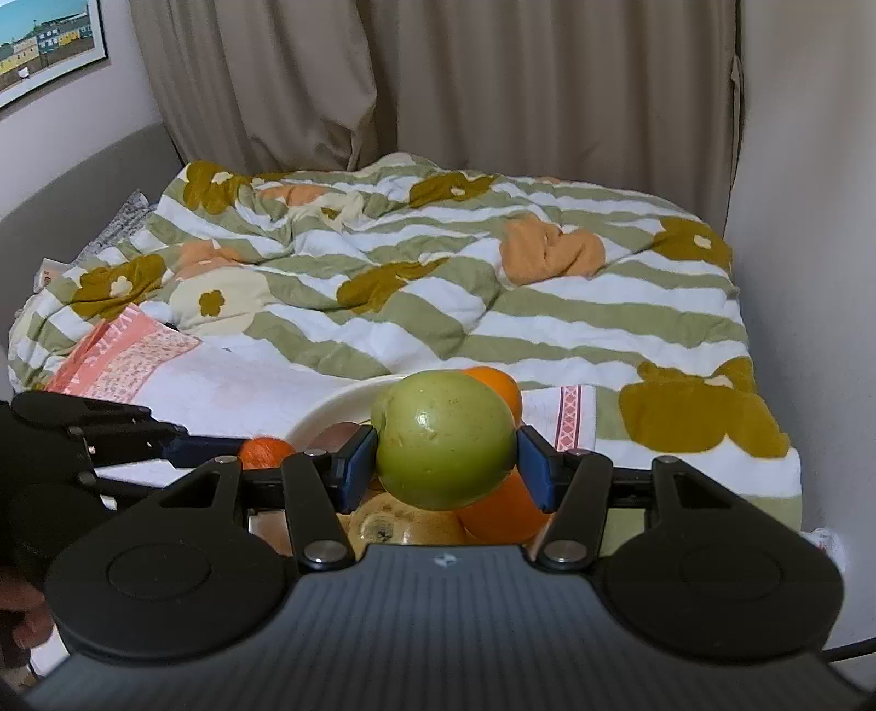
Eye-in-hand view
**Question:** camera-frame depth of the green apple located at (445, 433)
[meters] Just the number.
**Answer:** 0.119

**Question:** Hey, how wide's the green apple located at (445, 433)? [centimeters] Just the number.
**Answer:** 4.4

